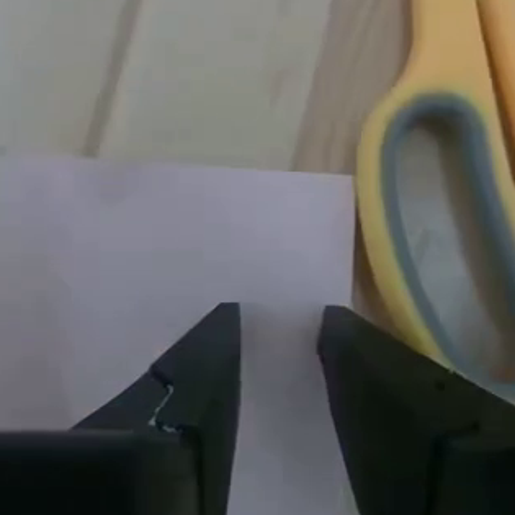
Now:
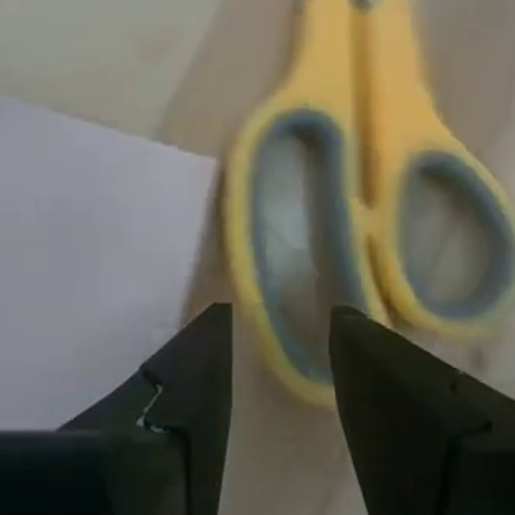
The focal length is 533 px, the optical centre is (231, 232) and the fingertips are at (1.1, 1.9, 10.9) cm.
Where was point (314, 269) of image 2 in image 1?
[472, 273]
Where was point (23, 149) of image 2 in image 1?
[168, 204]
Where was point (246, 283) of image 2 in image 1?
[395, 294]
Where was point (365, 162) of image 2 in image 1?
[510, 141]
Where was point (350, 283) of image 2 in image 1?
out of view
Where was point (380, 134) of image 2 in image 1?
out of view
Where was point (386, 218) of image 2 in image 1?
out of view
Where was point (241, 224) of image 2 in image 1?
[378, 231]
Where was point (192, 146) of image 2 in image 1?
[329, 169]
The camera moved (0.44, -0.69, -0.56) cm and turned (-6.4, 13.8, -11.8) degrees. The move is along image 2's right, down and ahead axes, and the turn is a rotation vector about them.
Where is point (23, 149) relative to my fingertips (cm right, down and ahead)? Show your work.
Match in image 1: (168, 204)
Lens distortion: small
Without the rotation = (168, 204) rotated by (6.4, -13.8, 11.8) degrees = (44, 113)
Parallax in y = 113 − 149 = -36 px
Pixels from centre = 113 − 232 = -119 px
Depth = (focal length × move down − pixels from centre × move ahead) ÷ parallax = (533 × (-0.69) − (-119) × (-0.56)) ÷ (-36) = (-367.77 − 66.64) ÷ (-36) = -434.41 ÷ (-36) = 12.1 cm
Right of the camera = (x − centre x) × depth ÷ focal length = (23 − 231) × 12.1 ÷ 533 = -4.7 cm
Down from the camera = (y − centre y) × depth ÷ focal length = (149 − 232) × 12.1 ÷ 533 = -1.9 cm
From the fingertips = (right, down, depth) − fingertips = (-4.7, -1.9, 12.1) − (1.1, 1.9, 10.9) = (-5.8, -3.8, 1.2) cm
Would closing now pinch that exact spot? no
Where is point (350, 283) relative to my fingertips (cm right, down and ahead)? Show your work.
Match in image 1: out of view, so can't triangulate
Estimated depth ≈ 13.0 cm
Right of the camera = (x − centre x) × depth ÷ focal length = (350 − 231) × 13.0 ÷ 533 = 2.9 cm
Down from the camera = (y − centre y) × depth ÷ focal length = (283 − 232) × 13.0 ÷ 533 = 1.2 cm
From the fingertips = (right, down, depth) − fingertips = (2.9, 1.2, 13.0) − (1.1, 1.9, 10.9) = (1.8, -0.7, 2.1) cm
Would closing now pinch that exact spot? no
